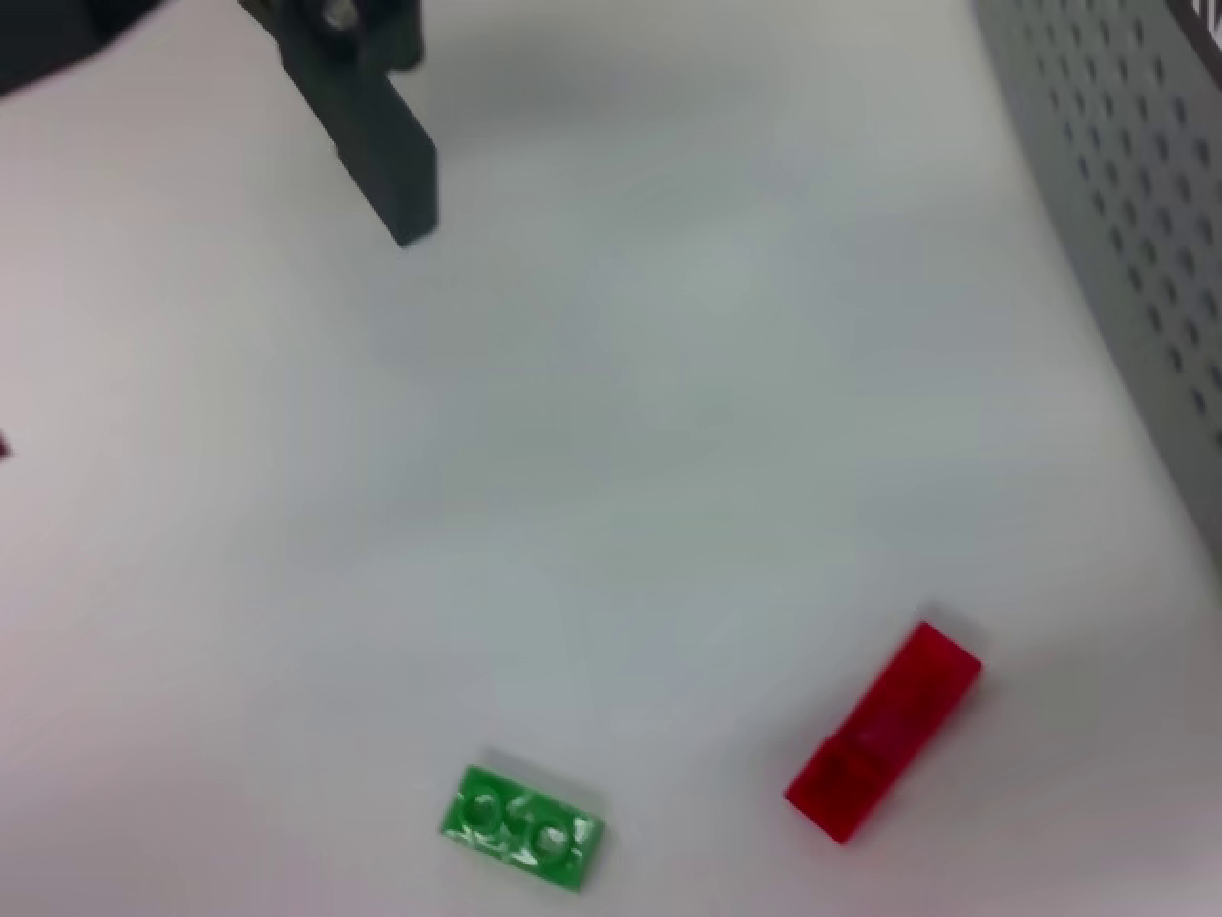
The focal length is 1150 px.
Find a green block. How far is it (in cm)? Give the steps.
Pixel: (503, 820)
Opposite edges: (454, 799), (591, 857)
Size in pixels = sqrt((591 - 454)^2 + (857 - 799)^2) = 149 px
Physical size ≈ 3.2 cm
Distance from the camera = focal length * physical size / size in pixels = 1150 * 3.2 / 149 = 24.7 cm
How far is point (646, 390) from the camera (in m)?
0.291
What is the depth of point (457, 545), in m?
0.279
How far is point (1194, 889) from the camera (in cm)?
22.9
